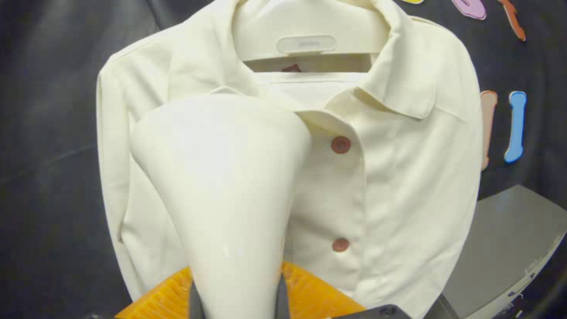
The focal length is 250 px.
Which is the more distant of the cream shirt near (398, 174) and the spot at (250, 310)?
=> My answer is the cream shirt near (398, 174).
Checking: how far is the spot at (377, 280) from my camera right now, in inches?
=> 8.5 inches.
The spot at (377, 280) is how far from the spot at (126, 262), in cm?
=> approx 26.3 centimeters
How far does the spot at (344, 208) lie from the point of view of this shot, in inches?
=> About 7.7 inches.
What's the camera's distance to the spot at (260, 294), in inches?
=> Approximately 3.6 inches.
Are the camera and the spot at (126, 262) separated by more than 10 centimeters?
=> yes
